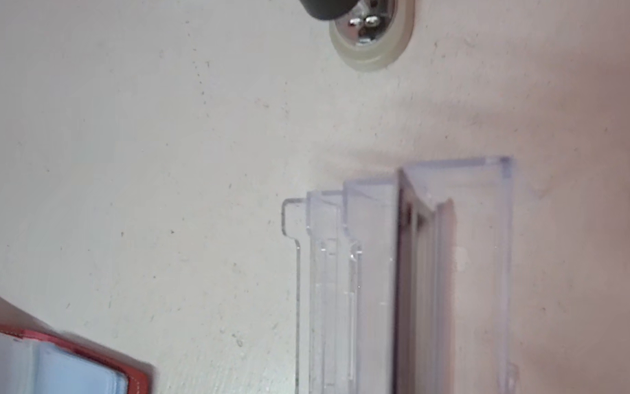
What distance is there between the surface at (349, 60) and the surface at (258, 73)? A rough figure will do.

2 inches

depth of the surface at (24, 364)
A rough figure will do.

12 inches

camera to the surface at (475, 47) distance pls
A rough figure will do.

7 inches

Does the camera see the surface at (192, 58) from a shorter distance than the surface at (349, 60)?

no

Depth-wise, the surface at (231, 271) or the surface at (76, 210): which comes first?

the surface at (231, 271)

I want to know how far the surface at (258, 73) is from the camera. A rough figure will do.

9 inches

